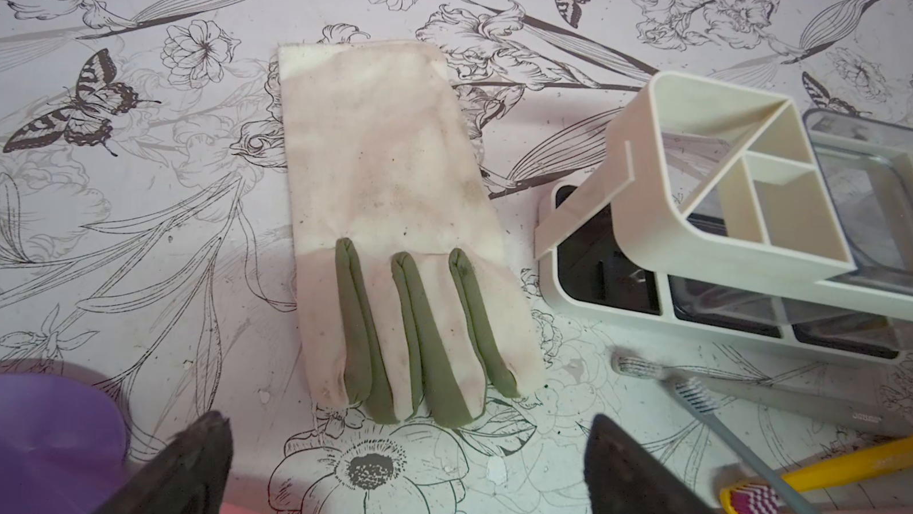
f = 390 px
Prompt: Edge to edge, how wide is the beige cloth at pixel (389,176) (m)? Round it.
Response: 0.13 metres

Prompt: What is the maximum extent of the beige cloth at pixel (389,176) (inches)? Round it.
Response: 9 inches

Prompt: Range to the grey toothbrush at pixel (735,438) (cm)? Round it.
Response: 22 centimetres

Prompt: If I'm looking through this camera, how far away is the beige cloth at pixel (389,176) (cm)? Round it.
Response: 25 centimetres

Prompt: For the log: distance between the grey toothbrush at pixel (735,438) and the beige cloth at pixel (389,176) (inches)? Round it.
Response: 10 inches

